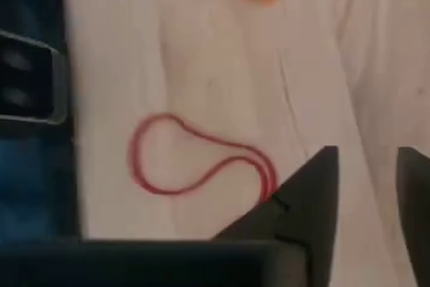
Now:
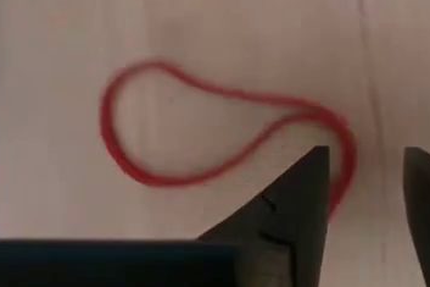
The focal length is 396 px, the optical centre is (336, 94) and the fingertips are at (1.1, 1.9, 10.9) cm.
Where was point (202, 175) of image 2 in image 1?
[183, 189]
